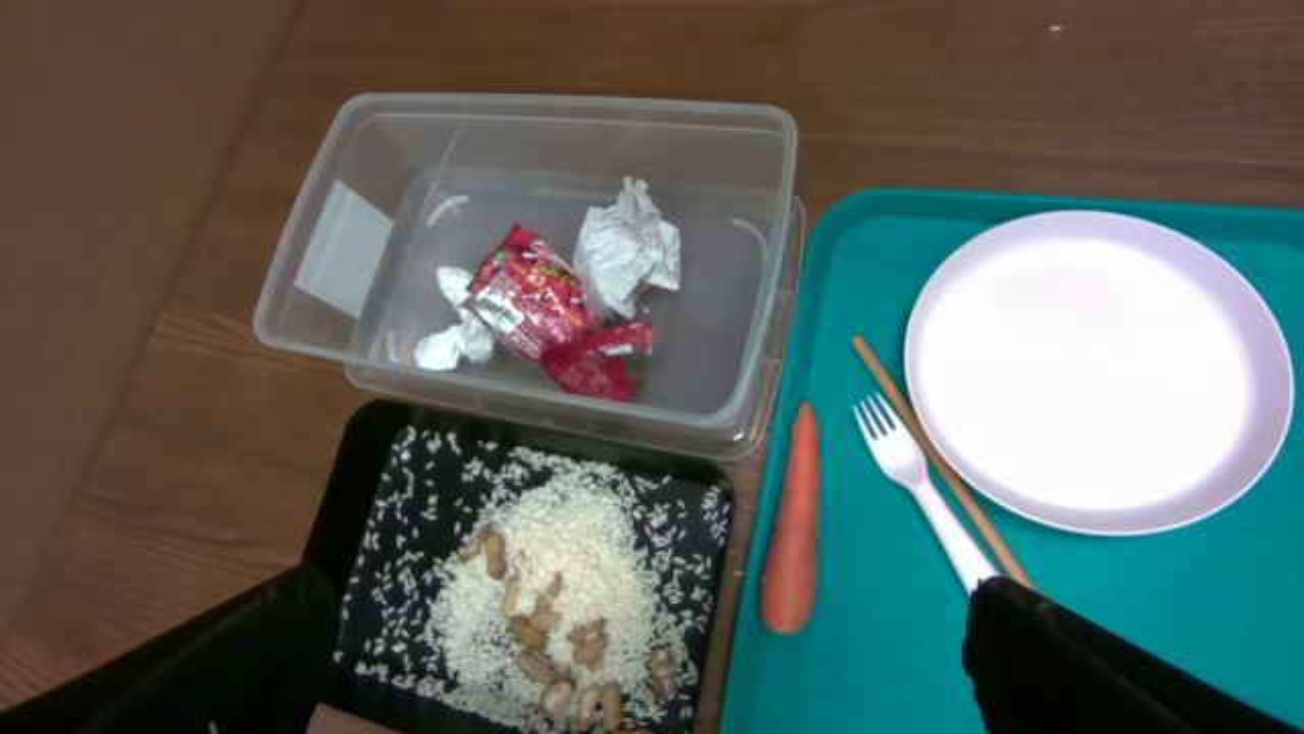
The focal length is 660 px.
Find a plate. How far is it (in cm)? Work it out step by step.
Pixel: (1103, 380)
Endpoints: (1099, 213), (1099, 533)
Span in pixels = 533 - 213 = 320 px
Physical span: about 18.3 cm
Distance from the camera = focal length * physical span / span in pixels = 660 * 18.3 / 320 = 37.7 cm
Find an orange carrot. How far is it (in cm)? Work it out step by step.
Pixel: (795, 541)
Endpoints: (782, 633), (810, 406)
Span in pixels = sqrt((810 - 782)^2 + (633 - 406)^2) = 229 px
Physical span: about 12.9 cm
Distance from the camera = focal length * physical span / span in pixels = 660 * 12.9 / 229 = 37.2 cm
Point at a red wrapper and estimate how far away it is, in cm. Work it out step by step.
Pixel: (526, 292)
Endpoints: (487, 257), (571, 341)
Span in pixels = sqrt((571 - 487)^2 + (341 - 257)^2) = 119 px
Physical span: about 7.7 cm
Distance from the camera = focal length * physical span / span in pixels = 660 * 7.7 / 119 = 42.7 cm
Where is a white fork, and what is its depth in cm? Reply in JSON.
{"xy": [893, 447], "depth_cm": 38.4}
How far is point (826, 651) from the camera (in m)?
0.367
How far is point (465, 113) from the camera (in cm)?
43.3
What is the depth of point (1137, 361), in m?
0.368
